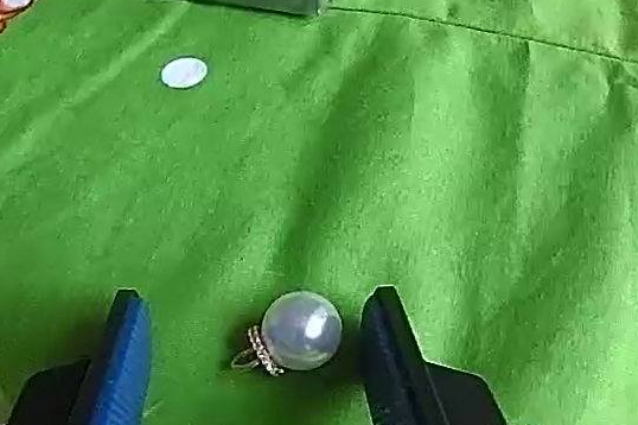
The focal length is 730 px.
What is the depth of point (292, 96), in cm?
16.7
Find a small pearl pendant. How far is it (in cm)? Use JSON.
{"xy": [301, 328], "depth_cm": 12.2}
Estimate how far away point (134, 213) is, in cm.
15.0
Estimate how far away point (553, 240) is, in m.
0.139
